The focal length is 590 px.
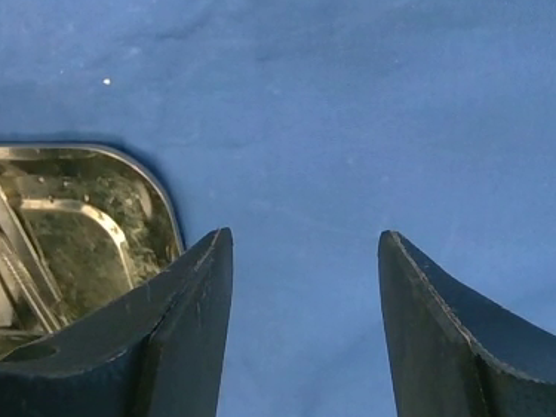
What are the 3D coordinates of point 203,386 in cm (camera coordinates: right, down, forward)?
(-1.4, 3.3, 11.1)

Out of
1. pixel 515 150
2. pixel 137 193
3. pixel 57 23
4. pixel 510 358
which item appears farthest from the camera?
pixel 137 193

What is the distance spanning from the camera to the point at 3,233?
12.22 inches

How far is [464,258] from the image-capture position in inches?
9.51

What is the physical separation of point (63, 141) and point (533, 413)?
255 millimetres

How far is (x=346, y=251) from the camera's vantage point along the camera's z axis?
0.840 ft

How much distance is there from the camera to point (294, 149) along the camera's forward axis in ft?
0.78

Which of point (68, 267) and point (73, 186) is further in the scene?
point (68, 267)

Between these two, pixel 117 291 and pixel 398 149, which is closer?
pixel 398 149

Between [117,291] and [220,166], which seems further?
[117,291]

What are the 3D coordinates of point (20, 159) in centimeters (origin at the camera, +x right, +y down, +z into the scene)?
(-12.1, -2.3, 27.8)

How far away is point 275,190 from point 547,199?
0.361ft

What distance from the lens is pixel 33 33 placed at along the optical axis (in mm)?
246

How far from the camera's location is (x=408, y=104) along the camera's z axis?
21.6cm

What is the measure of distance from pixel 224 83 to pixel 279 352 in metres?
0.14

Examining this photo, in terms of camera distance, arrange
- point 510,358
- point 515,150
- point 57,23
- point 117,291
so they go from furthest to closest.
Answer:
1. point 117,291
2. point 57,23
3. point 515,150
4. point 510,358

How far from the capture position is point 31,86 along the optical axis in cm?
25.9

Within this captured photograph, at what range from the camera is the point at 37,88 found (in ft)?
0.85

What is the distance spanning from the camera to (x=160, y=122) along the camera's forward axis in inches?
9.85

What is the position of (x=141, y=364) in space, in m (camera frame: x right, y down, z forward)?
(-0.016, 0.019, 0.073)

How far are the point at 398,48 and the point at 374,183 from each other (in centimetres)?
5.6

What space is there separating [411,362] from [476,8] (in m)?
0.14

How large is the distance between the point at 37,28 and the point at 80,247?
0.359 ft
